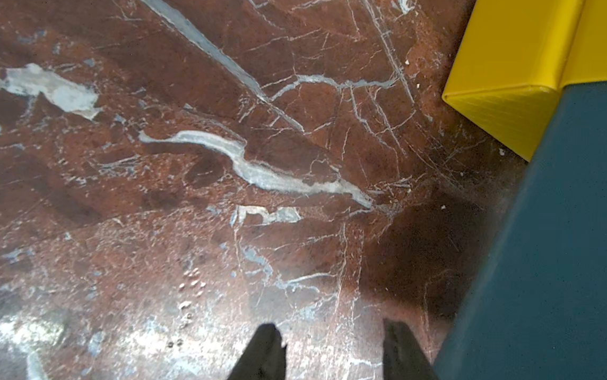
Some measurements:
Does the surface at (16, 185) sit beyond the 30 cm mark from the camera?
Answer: No.
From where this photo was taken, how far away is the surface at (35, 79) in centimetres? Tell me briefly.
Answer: Looking through the camera, the surface at (35, 79) is about 14.6 cm away.
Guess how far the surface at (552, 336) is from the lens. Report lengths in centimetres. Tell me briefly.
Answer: The surface at (552, 336) appears at a camera distance of 12.6 cm.
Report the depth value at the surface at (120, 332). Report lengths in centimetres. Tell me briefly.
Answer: Seen from the camera, the surface at (120, 332) lies at a depth of 17.3 cm.
